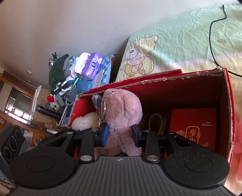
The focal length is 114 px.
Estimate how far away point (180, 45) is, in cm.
27.4
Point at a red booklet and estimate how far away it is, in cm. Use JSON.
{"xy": [192, 126], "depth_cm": 14.2}
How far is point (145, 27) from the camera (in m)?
0.44
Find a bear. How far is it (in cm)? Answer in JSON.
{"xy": [122, 108], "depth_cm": 12.5}
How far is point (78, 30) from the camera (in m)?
0.53
